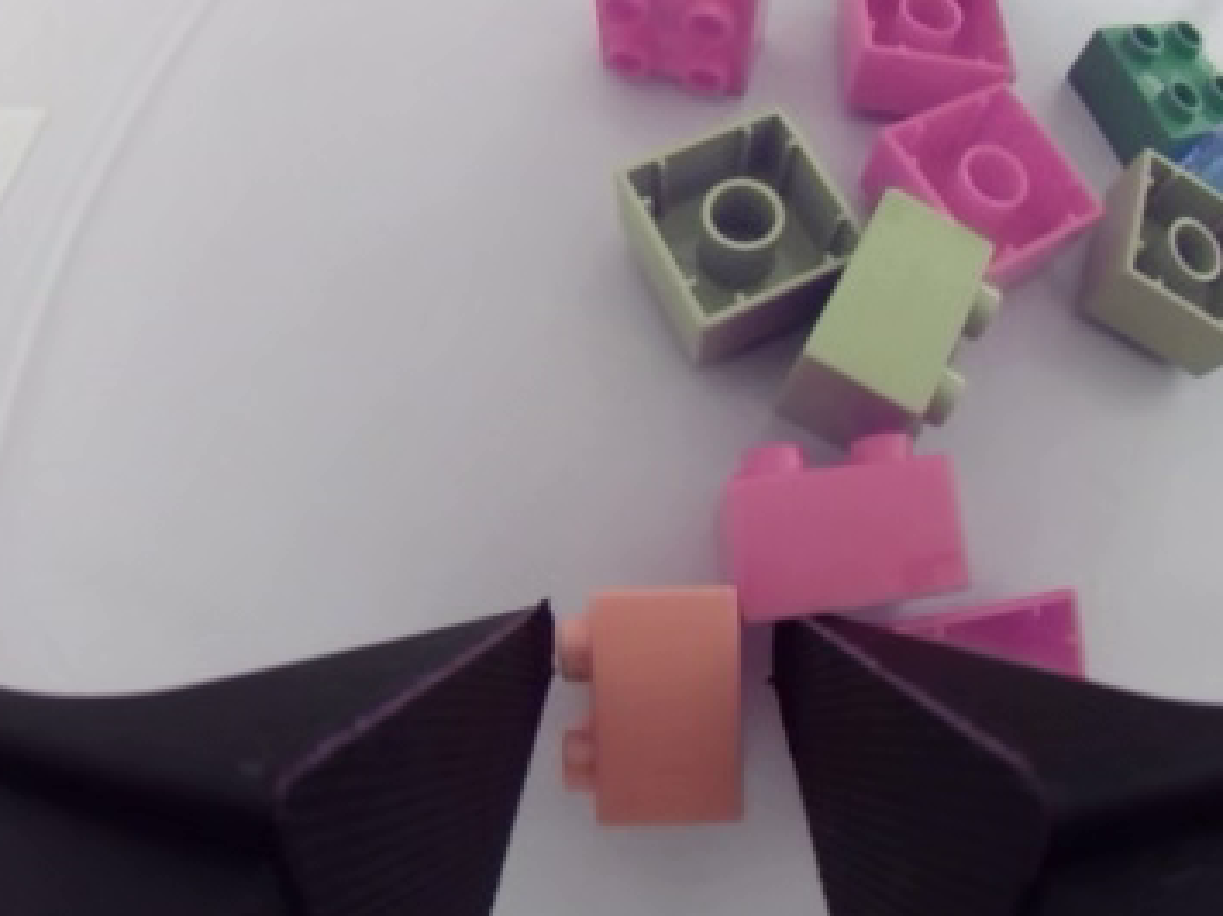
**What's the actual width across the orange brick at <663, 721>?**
19 mm

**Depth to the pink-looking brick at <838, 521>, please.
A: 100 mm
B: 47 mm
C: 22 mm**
A

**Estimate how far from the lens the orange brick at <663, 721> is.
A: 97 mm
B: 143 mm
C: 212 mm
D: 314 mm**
A

